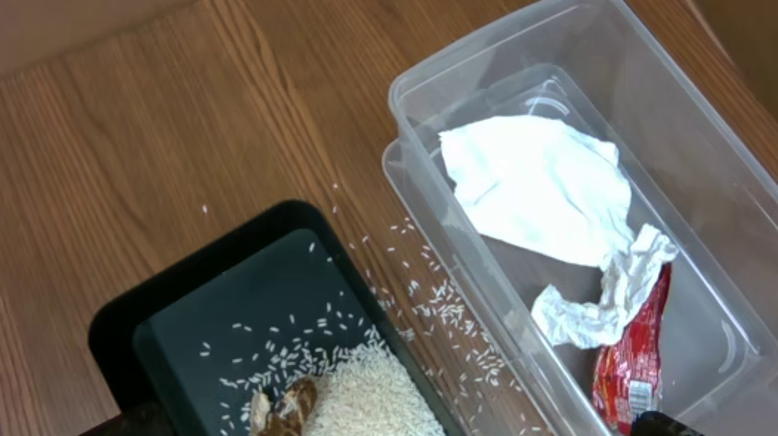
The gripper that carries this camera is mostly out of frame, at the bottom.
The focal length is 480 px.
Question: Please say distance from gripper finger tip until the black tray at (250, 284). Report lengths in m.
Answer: approx 0.313 meters

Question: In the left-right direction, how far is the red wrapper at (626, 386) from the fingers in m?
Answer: Best guess: 0.167 meters to the right.

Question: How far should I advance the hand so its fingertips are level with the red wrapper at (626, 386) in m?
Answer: It's 0.210 meters.

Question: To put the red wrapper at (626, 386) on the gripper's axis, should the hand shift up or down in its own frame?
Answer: Shift down.

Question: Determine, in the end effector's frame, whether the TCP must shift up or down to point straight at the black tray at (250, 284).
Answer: Shift down.

